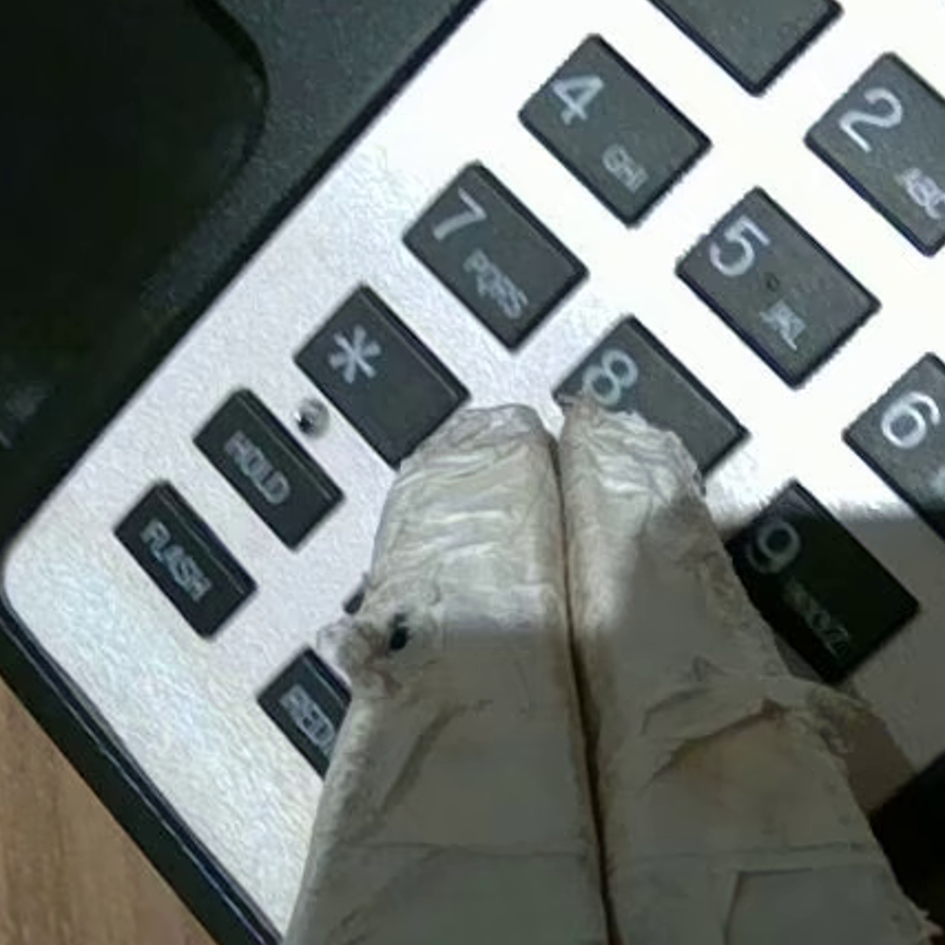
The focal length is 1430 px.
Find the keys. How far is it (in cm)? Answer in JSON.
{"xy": [780, 277], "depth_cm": 12.1}
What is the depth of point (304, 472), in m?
0.134
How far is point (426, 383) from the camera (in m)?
0.130
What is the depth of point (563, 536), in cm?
10.2
